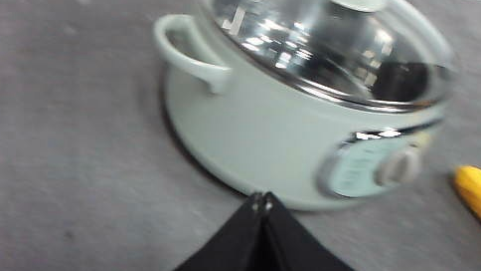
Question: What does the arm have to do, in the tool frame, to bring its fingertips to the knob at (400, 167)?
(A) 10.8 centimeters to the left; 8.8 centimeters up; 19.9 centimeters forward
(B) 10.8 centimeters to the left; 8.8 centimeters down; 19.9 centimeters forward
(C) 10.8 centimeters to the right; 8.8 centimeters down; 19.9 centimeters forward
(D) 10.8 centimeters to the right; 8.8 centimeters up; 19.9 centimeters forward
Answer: (C) 10.8 centimeters to the right; 8.8 centimeters down; 19.9 centimeters forward

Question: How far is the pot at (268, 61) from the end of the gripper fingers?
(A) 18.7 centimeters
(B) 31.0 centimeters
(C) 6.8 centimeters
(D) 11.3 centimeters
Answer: (A) 18.7 centimeters

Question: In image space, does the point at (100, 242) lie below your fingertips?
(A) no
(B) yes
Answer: (B) yes

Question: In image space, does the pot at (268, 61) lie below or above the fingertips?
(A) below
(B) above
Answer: (B) above

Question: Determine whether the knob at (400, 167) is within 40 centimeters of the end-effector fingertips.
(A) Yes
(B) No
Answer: (A) Yes

